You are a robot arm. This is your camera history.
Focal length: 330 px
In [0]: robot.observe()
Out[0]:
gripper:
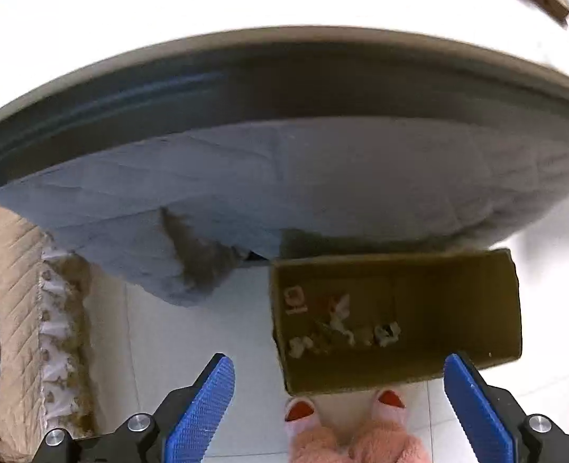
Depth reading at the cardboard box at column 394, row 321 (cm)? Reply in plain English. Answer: Measured from the camera, the cardboard box at column 394, row 321 is 74.6 centimetres away.
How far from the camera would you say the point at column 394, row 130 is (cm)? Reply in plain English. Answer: Looking through the camera, the point at column 394, row 130 is about 20.6 centimetres away.
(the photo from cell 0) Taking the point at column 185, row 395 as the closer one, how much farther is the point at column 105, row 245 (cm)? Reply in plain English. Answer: The point at column 105, row 245 sits deeper in the scene than the point at column 185, row 395, by 26.6 centimetres.
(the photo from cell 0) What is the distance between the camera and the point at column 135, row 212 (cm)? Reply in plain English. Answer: Along the camera's viewing axis, the point at column 135, row 212 is 30.5 centimetres out.
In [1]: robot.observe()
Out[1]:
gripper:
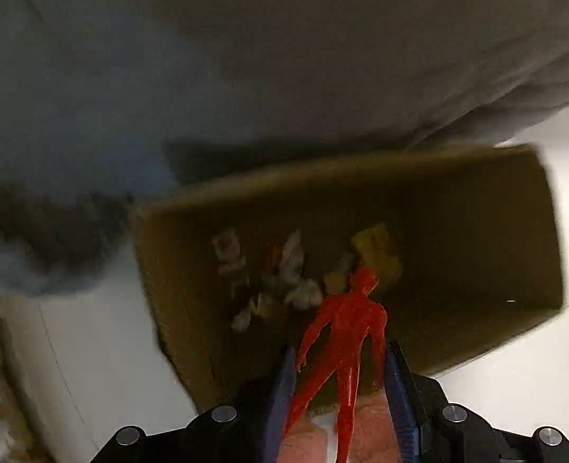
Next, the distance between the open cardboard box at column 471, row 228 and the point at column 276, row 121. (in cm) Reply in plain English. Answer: Measured in 3D, the distance from the open cardboard box at column 471, row 228 to the point at column 276, row 121 is 33.3 centimetres.
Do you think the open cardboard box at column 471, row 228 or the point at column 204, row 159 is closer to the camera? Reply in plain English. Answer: Between the open cardboard box at column 471, row 228 and the point at column 204, row 159, the one more in the foreground is the point at column 204, row 159.
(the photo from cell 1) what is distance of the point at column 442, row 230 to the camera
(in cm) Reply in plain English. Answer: Measured from the camera, the point at column 442, row 230 is 47.5 centimetres away.
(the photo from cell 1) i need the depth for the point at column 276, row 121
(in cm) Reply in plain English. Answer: Measured from the camera, the point at column 276, row 121 is 21.6 centimetres away.
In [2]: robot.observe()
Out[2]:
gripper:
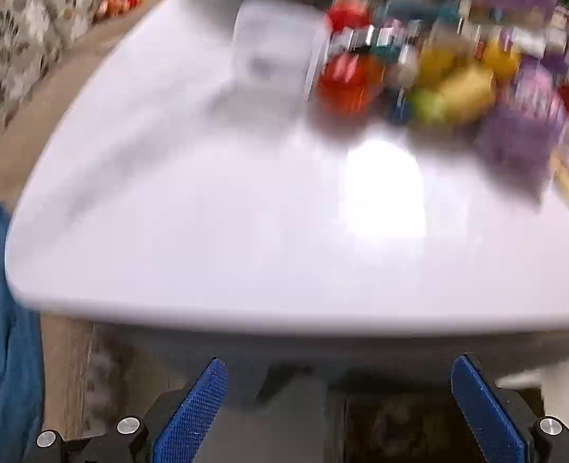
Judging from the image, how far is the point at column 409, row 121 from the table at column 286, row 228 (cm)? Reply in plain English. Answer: The direct distance between the point at column 409, row 121 and the table at column 286, row 228 works out to 13.3 centimetres.
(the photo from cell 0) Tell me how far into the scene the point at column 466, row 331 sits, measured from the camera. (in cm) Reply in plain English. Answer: Judging by eye, the point at column 466, row 331 is 56.9 centimetres from the camera.
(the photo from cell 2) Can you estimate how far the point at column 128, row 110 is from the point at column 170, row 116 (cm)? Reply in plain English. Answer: The estimated distance from the point at column 128, row 110 to the point at column 170, row 116 is 4.7 centimetres.
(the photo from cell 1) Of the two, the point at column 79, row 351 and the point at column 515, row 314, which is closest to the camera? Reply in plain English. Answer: The point at column 79, row 351 and the point at column 515, row 314 differ in depth, and the closer of them is the point at column 515, row 314.
